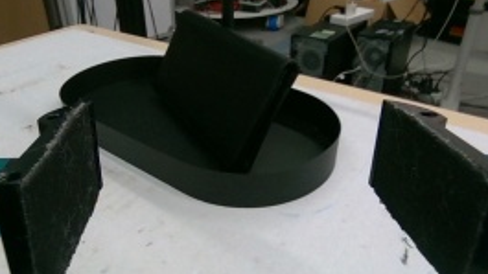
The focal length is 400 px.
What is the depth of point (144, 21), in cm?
156.9
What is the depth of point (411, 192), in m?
0.096
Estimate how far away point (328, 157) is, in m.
0.293
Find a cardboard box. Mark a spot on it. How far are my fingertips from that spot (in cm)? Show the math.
Where the fingertips would meet: pixel (235, 171), depth ≈ 11.2 cm
Cardboard box: pixel (406, 8), depth ≈ 228.6 cm
Forward = object depth - fingertip depth = 228.6 - 11.2 = 217.4 cm
Right of the fingertips ≈ 115.0 cm
Down from the fingertips ≈ -81.2 cm
Straight-line distance = √(forward² + right² + down²) = √(217.4² + 115.0² + (-81.2)²) = 259.0 cm
